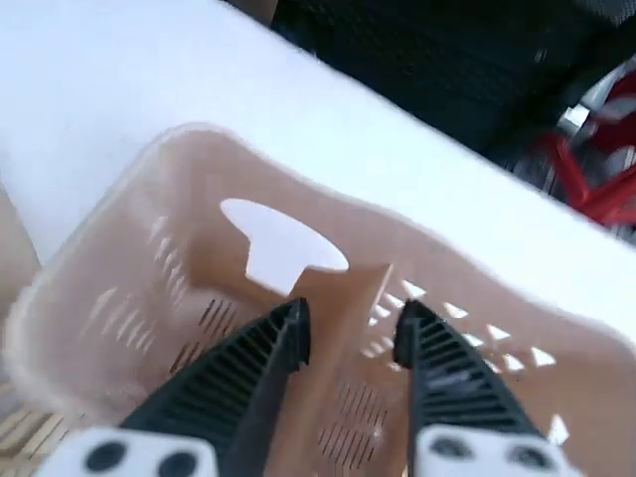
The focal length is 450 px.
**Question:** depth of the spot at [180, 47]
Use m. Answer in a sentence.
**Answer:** From where the picture was taken, the spot at [180, 47] is about 0.325 m away.

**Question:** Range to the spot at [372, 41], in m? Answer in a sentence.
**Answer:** From the viewpoint of this photo, the spot at [372, 41] is 0.631 m away.

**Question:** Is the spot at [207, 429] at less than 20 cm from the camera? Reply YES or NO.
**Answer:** YES

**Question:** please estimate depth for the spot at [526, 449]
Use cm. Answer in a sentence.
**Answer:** From where the picture was taken, the spot at [526, 449] is about 7.5 cm away.

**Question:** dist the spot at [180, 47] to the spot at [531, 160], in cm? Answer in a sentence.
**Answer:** distance from the spot at [180, 47] to the spot at [531, 160] is roughly 129.7 cm

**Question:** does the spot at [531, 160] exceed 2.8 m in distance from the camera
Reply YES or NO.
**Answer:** NO

